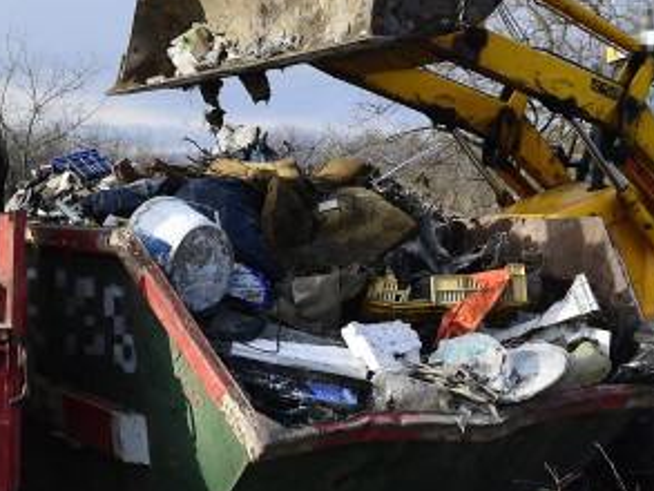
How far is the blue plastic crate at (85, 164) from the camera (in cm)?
492.0
